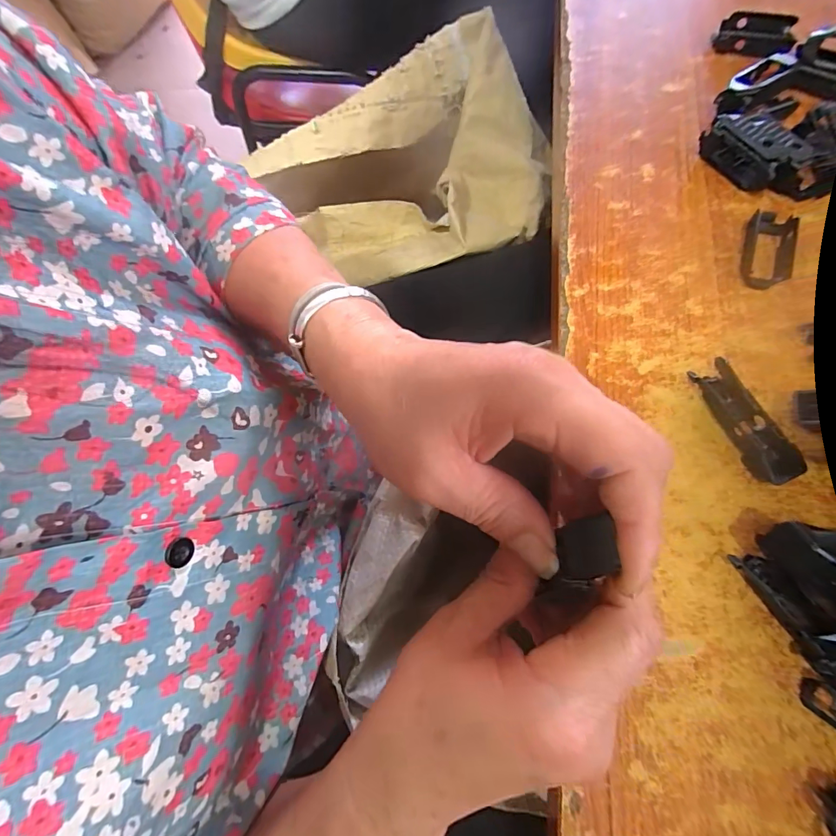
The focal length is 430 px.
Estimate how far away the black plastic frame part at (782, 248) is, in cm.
25.6
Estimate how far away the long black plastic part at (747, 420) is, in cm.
22.8
